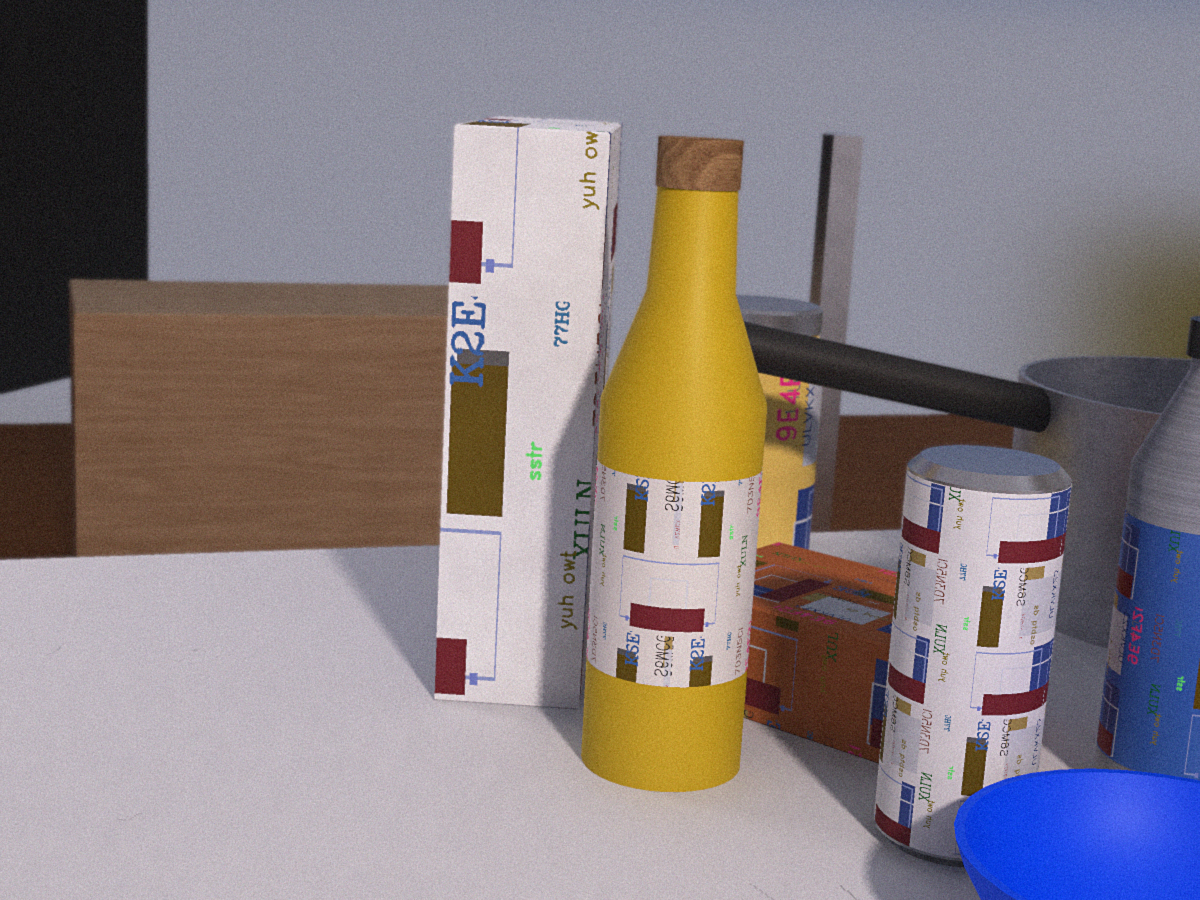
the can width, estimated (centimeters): 5
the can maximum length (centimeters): 14
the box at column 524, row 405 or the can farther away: box
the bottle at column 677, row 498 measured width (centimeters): 6
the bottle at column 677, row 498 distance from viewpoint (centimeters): 59
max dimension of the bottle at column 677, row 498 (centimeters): 23
